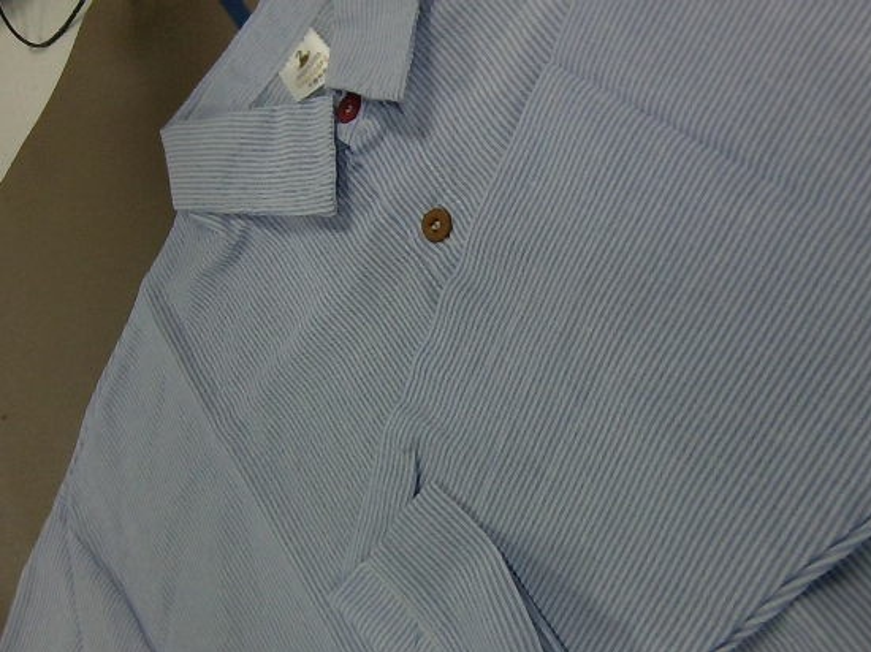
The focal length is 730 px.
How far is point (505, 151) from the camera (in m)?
0.27
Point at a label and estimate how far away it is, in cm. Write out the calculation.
Pixel: (304, 70)
Endpoints: (290, 91), (326, 43)
Size in pixels = √((326 − 290)² + (91 − 43)²) = 60 px
Real size ≈ 2.6 cm
Depth = focal length × real size ÷ size in pixels = 730 × 2.6 ÷ 60 = 31.6 cm
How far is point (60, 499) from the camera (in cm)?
40.5
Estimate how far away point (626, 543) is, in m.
0.24
